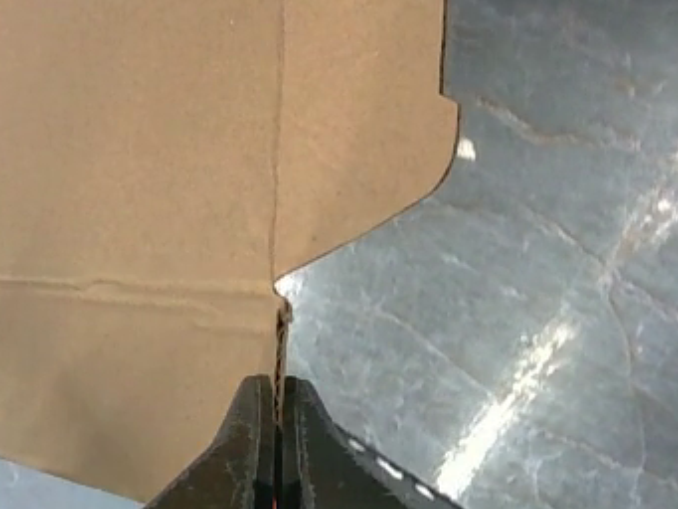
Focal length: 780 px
Operator: Please tell me the depth of the point at (58, 430) as seen from the camera. Measure in inches. Answer in JSON.
Robot: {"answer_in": 7.5}
Operator: Please tell me the depth of the point at (486, 470) as seen from the camera. Measure in inches. Answer in JSON.
Robot: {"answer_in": 12.1}
Operator: Please tell me the depth of the point at (24, 313) as seen from the camera. Measure in inches. Answer in JSON.
Robot: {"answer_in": 7.8}
Operator: Please tell me the depth of the point at (549, 474) as seen from the camera. Measure in inches. Answer in JSON.
Robot: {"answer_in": 11.5}
Operator: Please tell me the depth of the point at (275, 267) as seen from the camera. Measure in inches. Answer in JSON.
Robot: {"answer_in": 6.2}
Operator: Please tell me the depth of the point at (110, 30) as seen from the camera. Measure in inches. Answer in JSON.
Robot: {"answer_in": 7.1}
Operator: Compute the norm of the vector from the point at (486, 470) to the point at (24, 313). Measure in inches. Answer in JSON.
Robot: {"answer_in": 7.5}
